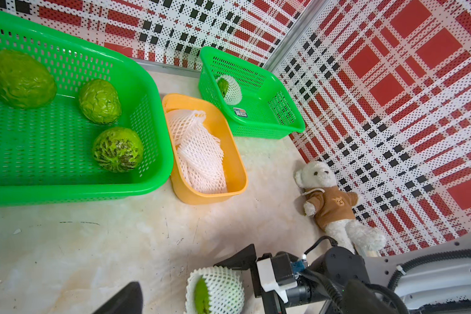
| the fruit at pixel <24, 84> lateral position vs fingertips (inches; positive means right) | -12.0 |
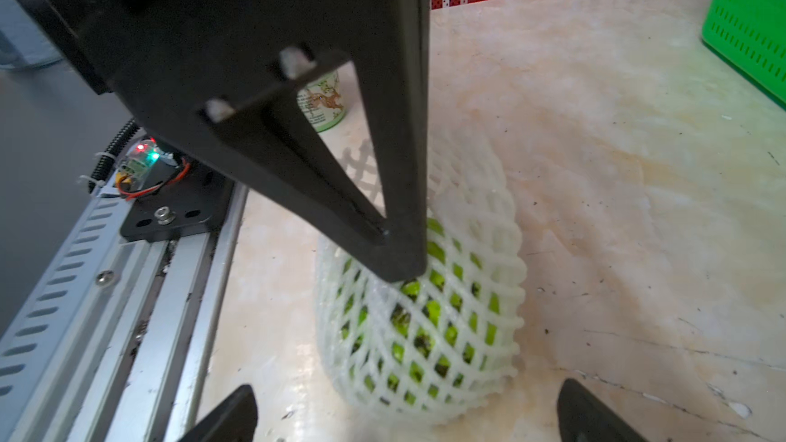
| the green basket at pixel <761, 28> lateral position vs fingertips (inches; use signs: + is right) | 11.6 |
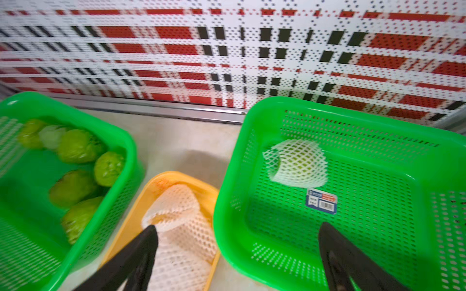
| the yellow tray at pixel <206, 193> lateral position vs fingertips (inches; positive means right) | -2.1 |
